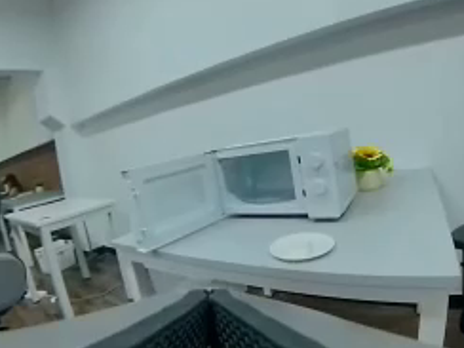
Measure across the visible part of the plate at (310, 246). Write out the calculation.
True size ≈ 14.9 cm
Opposite edges: (270, 247), (333, 247)
Apparent size = 333 - 270 = 63 px
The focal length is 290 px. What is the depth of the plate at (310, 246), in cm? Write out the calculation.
Distance = focal length × true size / apparent size = 290 × 14.9 / 63 = 68.6 cm
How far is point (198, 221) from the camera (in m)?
0.96
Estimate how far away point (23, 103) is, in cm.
374.4
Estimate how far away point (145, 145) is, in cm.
235.6
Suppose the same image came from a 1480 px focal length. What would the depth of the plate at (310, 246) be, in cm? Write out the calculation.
Distance = focal length × true size / apparent size = 1480 × 14.9 / 63 = 350.0 cm
